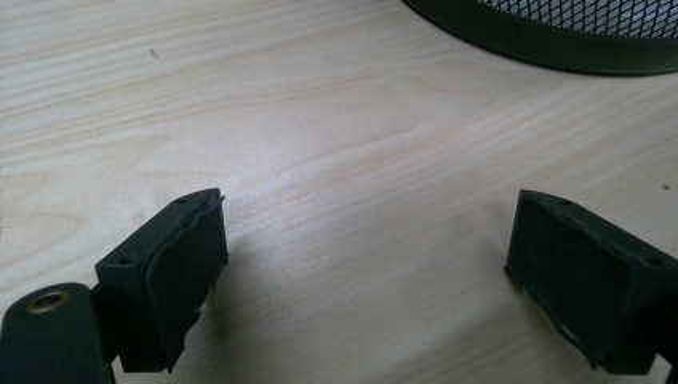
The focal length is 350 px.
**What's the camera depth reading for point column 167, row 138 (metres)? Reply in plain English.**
From where the picture was taken, point column 167, row 138 is about 0.123 meters away.

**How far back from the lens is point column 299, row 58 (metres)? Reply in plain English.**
Point column 299, row 58 lies at roughly 0.142 meters from the camera.

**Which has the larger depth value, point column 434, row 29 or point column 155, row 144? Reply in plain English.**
Between point column 155, row 144 and point column 434, row 29, the one that lies farther from the camera is point column 434, row 29.

